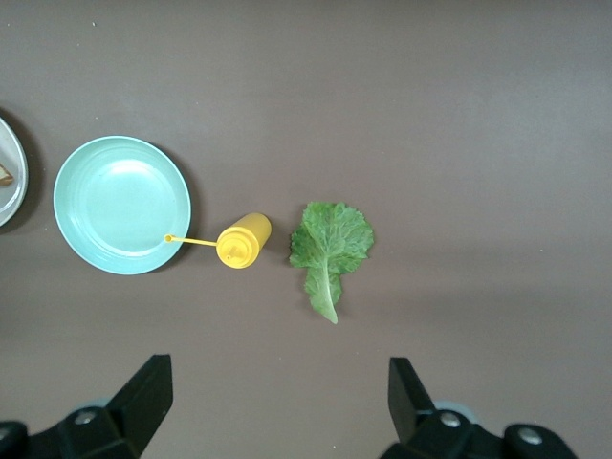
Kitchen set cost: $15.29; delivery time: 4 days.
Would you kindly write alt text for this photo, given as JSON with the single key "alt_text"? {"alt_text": "A turquoise plate, a yellow squeeze bottle and a green leaf on a grey surface, with black gripper fingers at the bottom edge."}
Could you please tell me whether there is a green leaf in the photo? Yes, there is a green leaf lying on the grey surface.
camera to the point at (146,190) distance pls Roughly 54 cm
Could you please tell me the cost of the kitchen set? It is $15.29.
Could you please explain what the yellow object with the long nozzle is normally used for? It is a squeeze bottle, normally used for dispensing sauces such as mustard.
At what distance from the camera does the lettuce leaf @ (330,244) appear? Roughly 53 cm
